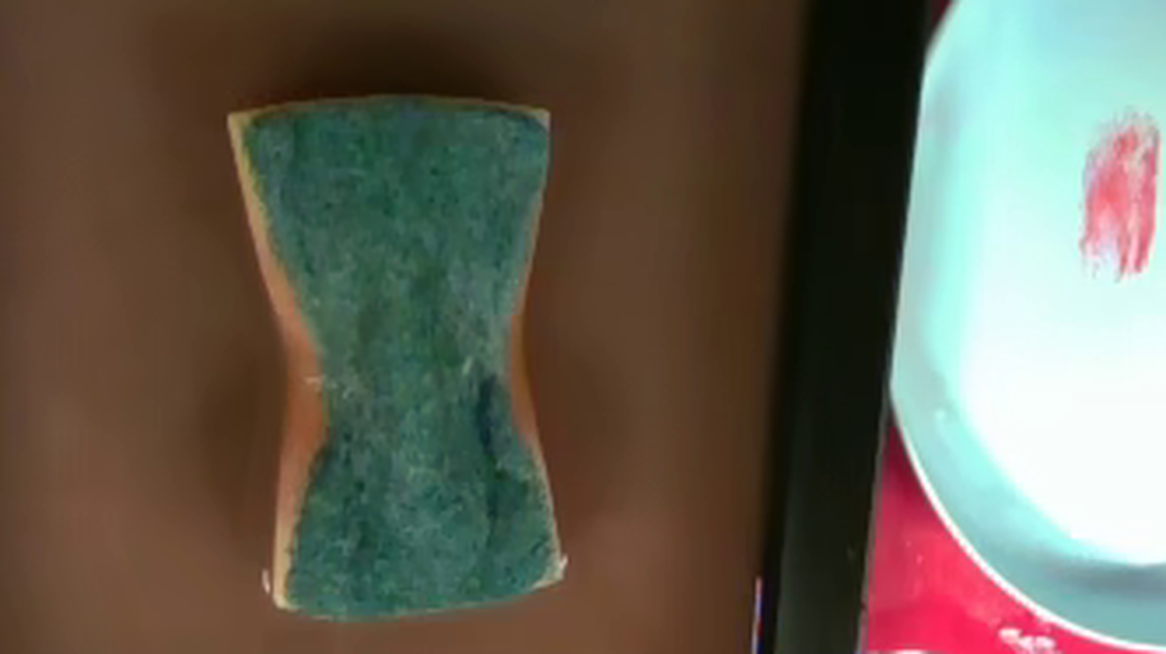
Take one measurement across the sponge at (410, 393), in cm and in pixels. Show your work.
Actual size ≈ 8.9 cm
Edges: (386, 95), (429, 614)
Size in pixels = √((429 - 386)² + (614 - 95)²) = 521 px
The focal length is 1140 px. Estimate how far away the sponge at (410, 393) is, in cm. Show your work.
Depth = focal length · actual size / size in pixels = 1140 · 8.9 / 521 = 19.5 cm
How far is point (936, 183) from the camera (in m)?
0.242
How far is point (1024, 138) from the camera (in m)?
0.244
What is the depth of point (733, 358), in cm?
24.2
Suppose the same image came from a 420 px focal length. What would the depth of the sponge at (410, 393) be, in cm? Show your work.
Depth = focal length · actual size / size in pixels = 420 · 8.9 / 521 = 7.2 cm
